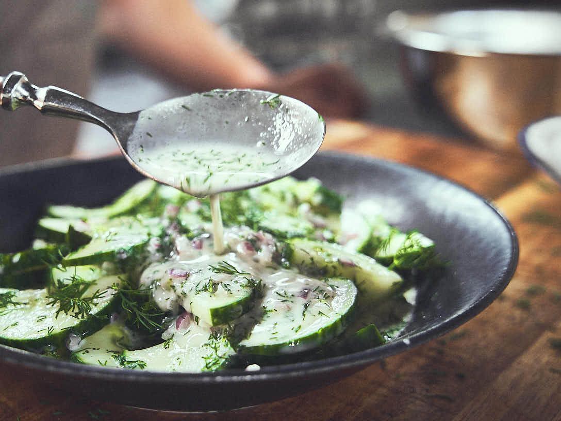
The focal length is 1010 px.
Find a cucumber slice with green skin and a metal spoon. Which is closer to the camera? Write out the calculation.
Cucumber slice with green skin: pixel (160, 355), depth ~ 33.3 cm
Metal spoon: pixel (179, 126), depth ~ 38.5 cm
Compare the depths: 33.3 < 38.5
Answer: cucumber slice with green skin
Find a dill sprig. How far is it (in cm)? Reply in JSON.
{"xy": [73, 297], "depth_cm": 35.5}
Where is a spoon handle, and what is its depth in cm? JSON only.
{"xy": [26, 93], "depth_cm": 36.0}
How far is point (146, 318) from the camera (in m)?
0.348
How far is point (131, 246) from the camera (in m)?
0.375
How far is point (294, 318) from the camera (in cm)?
33.6
